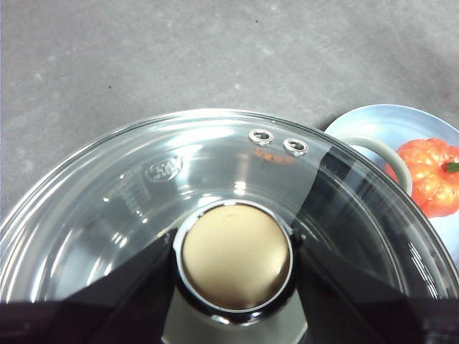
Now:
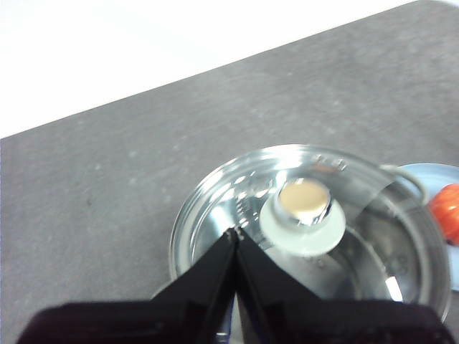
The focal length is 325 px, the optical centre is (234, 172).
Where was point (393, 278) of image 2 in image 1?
hidden
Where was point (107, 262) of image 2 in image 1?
out of view
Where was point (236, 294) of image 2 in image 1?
on the gripper
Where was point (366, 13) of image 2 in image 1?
out of view
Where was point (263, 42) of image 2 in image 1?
out of view
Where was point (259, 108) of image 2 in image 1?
[167, 12]
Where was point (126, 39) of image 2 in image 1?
out of view
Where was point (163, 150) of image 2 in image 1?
[20, 81]
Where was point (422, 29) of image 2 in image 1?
out of view
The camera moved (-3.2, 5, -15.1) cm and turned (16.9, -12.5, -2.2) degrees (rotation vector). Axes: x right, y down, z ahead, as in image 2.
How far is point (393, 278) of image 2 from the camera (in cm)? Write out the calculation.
Match in image 1: hidden, so can't triangulate
Depth by eye ~ 32.3 cm
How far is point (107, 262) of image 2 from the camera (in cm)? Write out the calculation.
Match in image 1: out of view, so can't triangulate
Depth by eye ~ 46.0 cm
